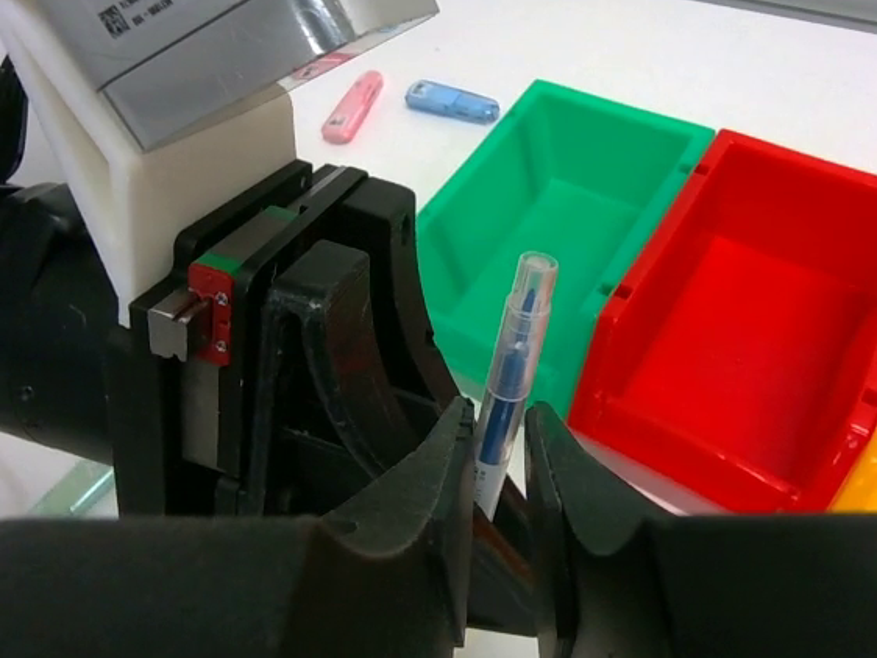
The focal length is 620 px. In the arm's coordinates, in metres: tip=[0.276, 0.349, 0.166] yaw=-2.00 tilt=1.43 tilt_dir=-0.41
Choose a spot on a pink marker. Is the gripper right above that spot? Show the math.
Pink marker: pixel (351, 109)
Going straight down, the gripper lands at: (499, 416)
Error right in the image ≈ -0.156 m
Error up in the image ≈ 0.371 m
Image right, in the arm's axes = (cos(yaw), sin(yaw)) = (cos(-2.00), sin(-2.00)) = (-0.416, -0.909)
Image up, in the arm's axes = (-sin(yaw), cos(yaw)) = (0.909, -0.416)
Move = error right × image right + error up × image up = -0.156 × (-0.416, -0.909) + 0.371 × (0.909, -0.416) = (0.402, -0.013) m
Goal = tip + move = (0.276, 0.349) + (0.402, -0.013) = (0.678, 0.336) m
Length of the move = √(0.402² + (-0.013)²) = 0.402 m
Lined up (within 0.02 m)? 0.402 ≥ 0.02, so no
